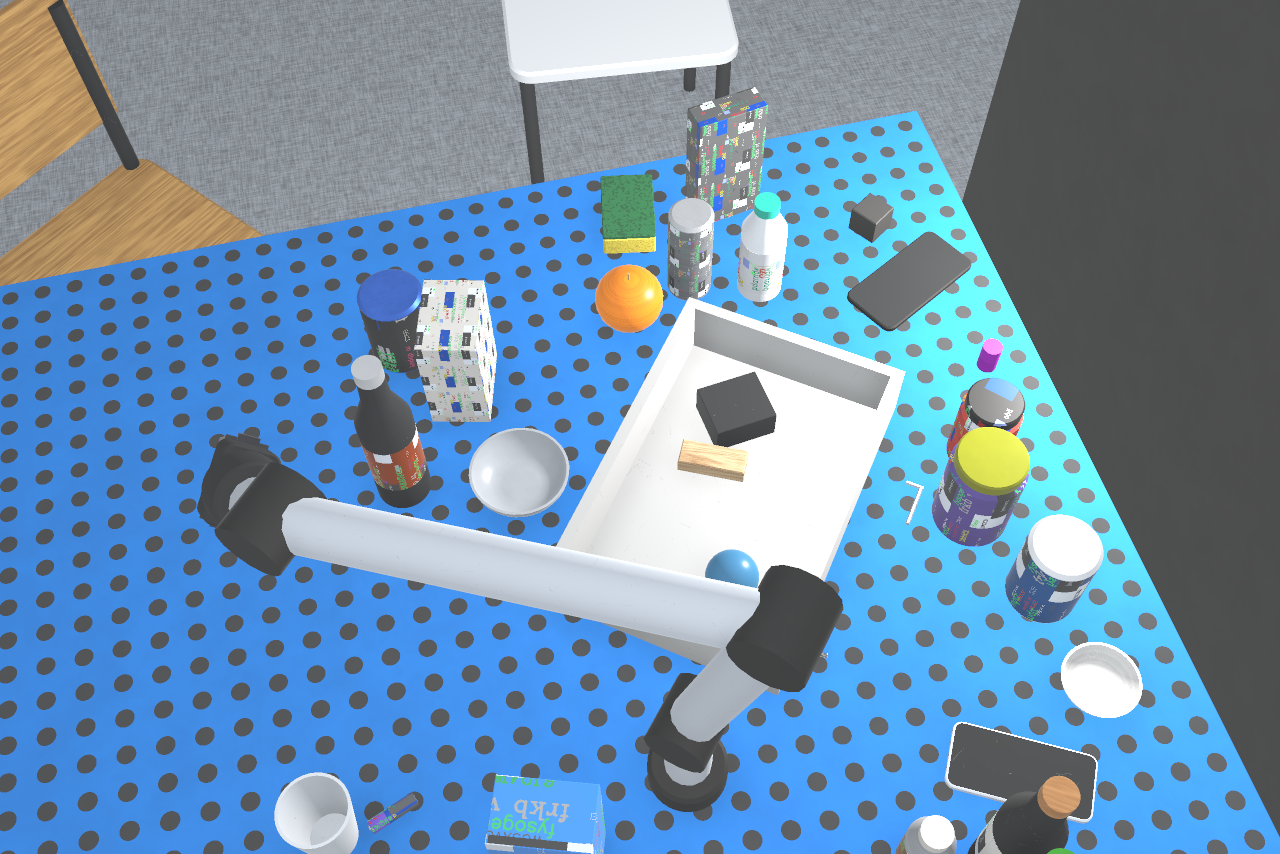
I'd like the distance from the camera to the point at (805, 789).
4.2 ft

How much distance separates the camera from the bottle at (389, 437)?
4.4 ft

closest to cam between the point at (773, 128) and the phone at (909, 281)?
the phone at (909, 281)

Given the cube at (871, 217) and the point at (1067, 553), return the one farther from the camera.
the cube at (871, 217)

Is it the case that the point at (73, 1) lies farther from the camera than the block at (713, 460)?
yep

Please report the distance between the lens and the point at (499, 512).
4.7 ft

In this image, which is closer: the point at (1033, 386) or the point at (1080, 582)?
the point at (1080, 582)

